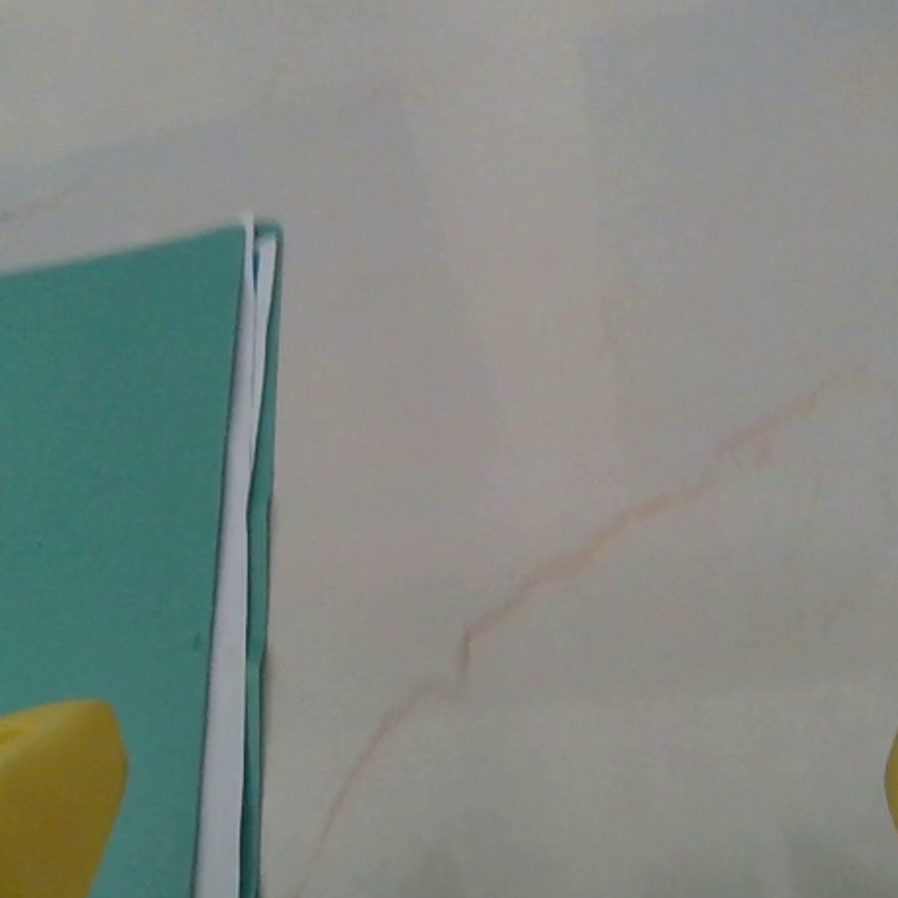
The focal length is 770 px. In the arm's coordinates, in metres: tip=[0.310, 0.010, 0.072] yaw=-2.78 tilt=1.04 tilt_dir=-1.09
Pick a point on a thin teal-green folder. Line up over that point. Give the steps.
Thin teal-green folder: at (50, 403)
Going straight down, the gripper lands at: (563, 816)
Error right in the picture ≈ -0.149 m
Error up in the picture ≈ 0.115 m
Picture right, in the arm's axes = (cos(yaw), sin(yaw)) = (cos(-2.78), sin(-2.78)) = (-0.935, -0.354)
Picture up, in the arm's axes = (-sin(yaw), cos(yaw)) = (0.354, -0.935)
Move = error right × picture right + error up × picture up = -0.149 × (-0.935, -0.354) + 0.115 × (0.354, -0.935) = (0.180, -0.055) m
Target = tip + move = (0.310, 0.010) + (0.180, -0.055) = (0.490, -0.045) m
Distance to move = √(0.180² + (-0.055)²) = 0.188 m
Lined up before moving (within 0.02 m)? 0.188 ≥ 0.02, so no
